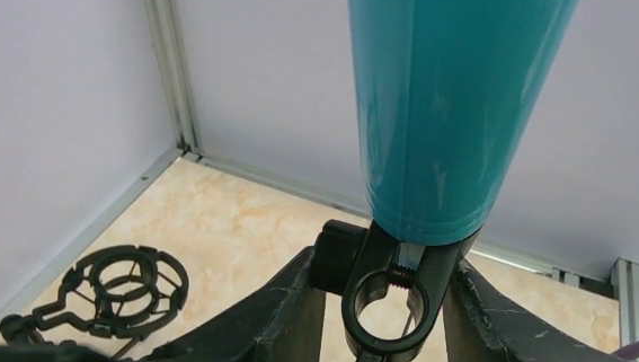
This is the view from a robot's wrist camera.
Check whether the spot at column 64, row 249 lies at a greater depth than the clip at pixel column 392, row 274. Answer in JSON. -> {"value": true}
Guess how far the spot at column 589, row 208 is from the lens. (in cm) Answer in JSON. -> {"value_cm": 64.8}
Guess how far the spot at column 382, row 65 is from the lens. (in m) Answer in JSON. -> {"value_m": 0.078}
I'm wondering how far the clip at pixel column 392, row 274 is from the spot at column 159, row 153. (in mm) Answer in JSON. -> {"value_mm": 790}
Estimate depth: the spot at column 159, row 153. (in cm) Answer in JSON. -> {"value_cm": 84.8}
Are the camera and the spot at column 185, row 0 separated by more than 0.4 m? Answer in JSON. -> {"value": true}
